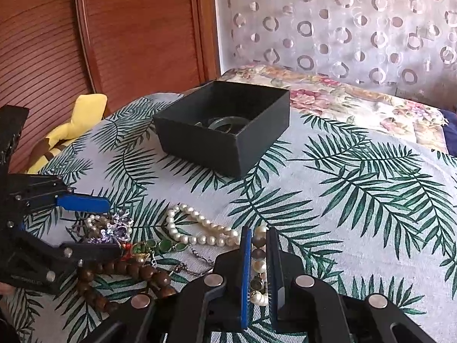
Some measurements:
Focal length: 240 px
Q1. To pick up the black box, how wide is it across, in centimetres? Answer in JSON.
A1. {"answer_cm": 15.6}

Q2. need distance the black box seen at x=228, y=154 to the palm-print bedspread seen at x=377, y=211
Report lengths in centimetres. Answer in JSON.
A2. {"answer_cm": 15.5}

